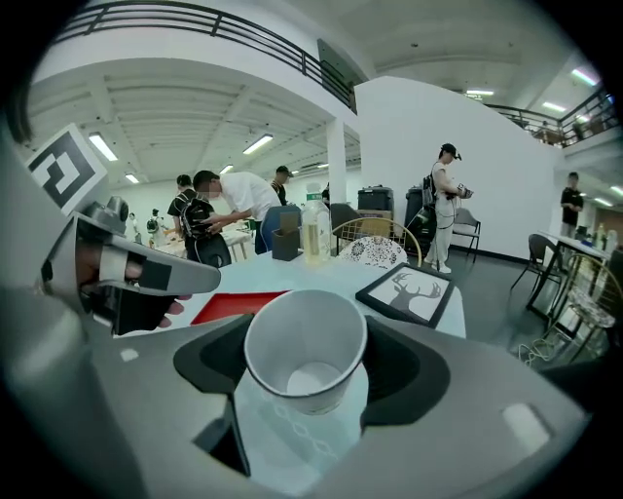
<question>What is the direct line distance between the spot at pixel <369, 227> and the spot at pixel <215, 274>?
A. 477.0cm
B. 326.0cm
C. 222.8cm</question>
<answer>C. 222.8cm</answer>
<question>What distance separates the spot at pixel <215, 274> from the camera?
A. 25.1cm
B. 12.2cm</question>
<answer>B. 12.2cm</answer>
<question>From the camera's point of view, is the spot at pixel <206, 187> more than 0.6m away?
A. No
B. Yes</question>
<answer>B. Yes</answer>
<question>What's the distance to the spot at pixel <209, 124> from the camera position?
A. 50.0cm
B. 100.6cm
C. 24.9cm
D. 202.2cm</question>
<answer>D. 202.2cm</answer>
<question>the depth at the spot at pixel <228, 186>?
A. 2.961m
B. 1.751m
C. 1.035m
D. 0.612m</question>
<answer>C. 1.035m</answer>
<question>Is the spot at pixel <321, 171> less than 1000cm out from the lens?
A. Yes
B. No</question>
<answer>A. Yes</answer>
